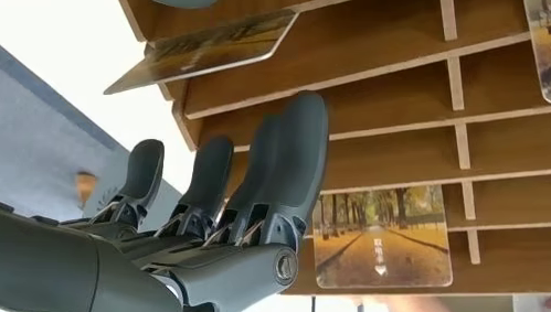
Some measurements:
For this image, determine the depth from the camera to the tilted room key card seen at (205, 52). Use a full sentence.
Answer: The distance between the camera and the tilted room key card seen at (205, 52) comes out to 13.9 cm.
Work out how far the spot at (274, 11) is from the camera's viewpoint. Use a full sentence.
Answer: Seen from the camera, the spot at (274, 11) lies at a depth of 15.2 cm.
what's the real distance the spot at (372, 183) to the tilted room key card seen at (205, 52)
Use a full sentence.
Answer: The spot at (372, 183) and the tilted room key card seen at (205, 52) are 8.5 cm apart.
